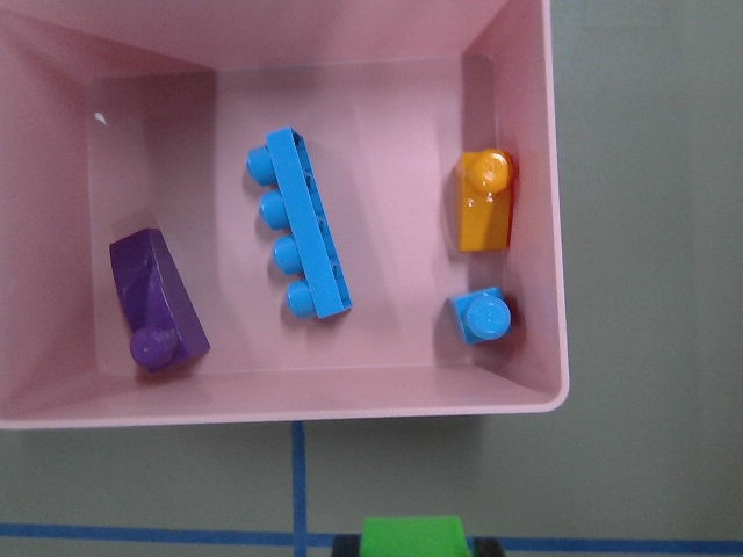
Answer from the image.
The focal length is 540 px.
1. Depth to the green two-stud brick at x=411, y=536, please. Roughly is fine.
158 millimeters
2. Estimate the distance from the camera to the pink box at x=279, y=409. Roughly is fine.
297 millimeters
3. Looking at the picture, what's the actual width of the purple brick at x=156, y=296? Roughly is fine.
45 millimeters
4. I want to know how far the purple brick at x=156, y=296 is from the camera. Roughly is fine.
361 millimeters
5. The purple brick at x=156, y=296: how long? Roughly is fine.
97 millimeters
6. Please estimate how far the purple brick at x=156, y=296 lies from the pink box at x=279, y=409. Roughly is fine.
128 millimeters
